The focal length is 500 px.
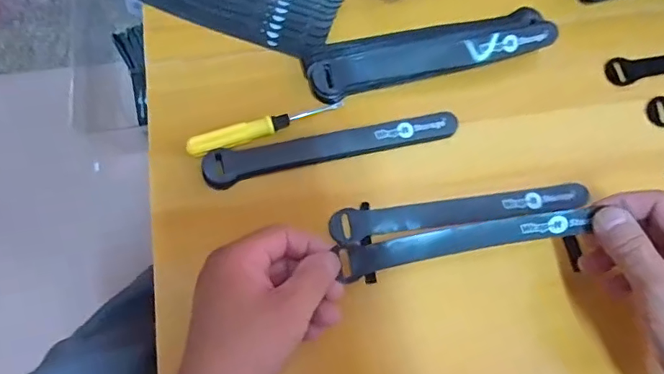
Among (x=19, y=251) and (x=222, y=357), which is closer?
(x=222, y=357)

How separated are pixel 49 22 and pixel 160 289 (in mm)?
852

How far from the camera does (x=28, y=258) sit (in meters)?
1.086

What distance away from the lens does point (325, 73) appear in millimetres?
398

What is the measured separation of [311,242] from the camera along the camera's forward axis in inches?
13.44

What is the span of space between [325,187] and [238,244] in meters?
0.135

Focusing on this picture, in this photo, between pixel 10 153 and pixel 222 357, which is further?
pixel 10 153

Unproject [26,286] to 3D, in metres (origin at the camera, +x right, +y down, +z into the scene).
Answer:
(-0.656, 0.213, 1.071)

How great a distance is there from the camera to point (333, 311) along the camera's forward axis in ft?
1.100

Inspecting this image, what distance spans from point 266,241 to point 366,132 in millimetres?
130

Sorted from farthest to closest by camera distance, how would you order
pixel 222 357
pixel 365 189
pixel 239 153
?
pixel 365 189
pixel 239 153
pixel 222 357

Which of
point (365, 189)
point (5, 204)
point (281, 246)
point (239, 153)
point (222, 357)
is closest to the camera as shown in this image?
point (222, 357)

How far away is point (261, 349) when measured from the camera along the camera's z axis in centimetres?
27.3

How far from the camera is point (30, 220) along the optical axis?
3.606ft

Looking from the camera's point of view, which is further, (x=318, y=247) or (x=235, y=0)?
(x=235, y=0)

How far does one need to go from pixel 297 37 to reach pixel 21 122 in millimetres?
937

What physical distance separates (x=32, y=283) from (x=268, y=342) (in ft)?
3.348

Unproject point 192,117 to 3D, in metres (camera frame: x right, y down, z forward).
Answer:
(-0.115, -0.057, 0.410)

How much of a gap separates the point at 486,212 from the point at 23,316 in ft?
3.446

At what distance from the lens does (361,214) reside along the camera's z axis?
1.258ft

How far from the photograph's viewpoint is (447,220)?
1.278ft

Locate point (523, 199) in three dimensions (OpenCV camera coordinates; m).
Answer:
(0.148, 0.010, 0.390)

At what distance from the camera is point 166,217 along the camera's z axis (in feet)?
1.246
